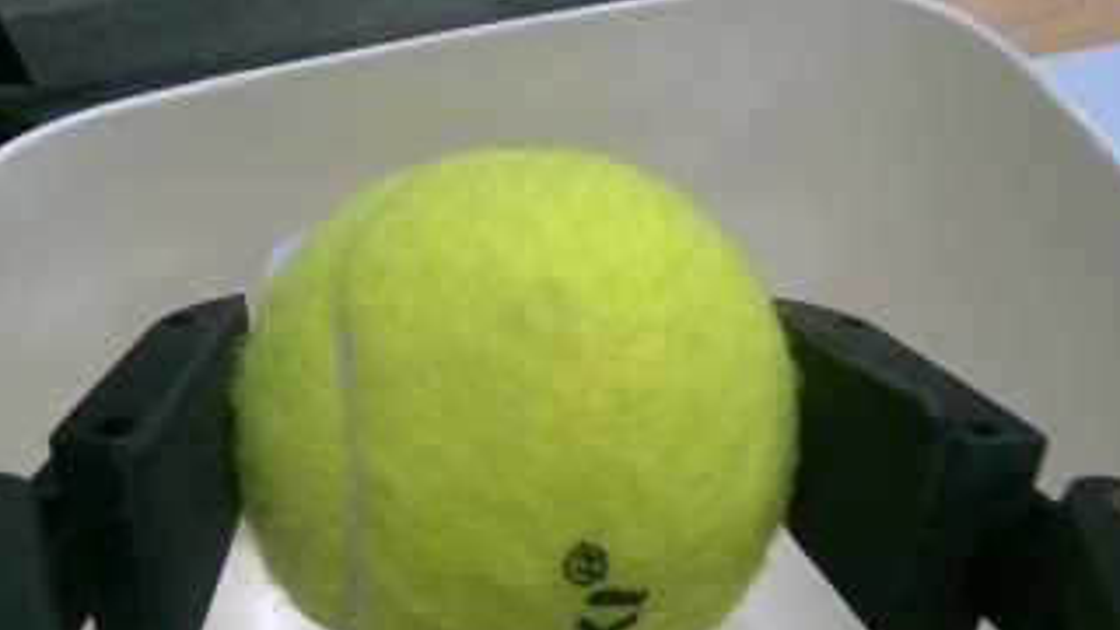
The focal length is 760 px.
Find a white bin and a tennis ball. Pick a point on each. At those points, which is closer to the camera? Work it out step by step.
White bin: pixel (943, 155), depth: about 13.3 cm
Tennis ball: pixel (512, 425), depth: about 7.8 cm
Depths: 7.8 < 13.3
Closer to the camera: tennis ball
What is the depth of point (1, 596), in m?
0.061
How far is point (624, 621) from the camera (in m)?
0.083
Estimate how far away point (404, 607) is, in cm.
8.4
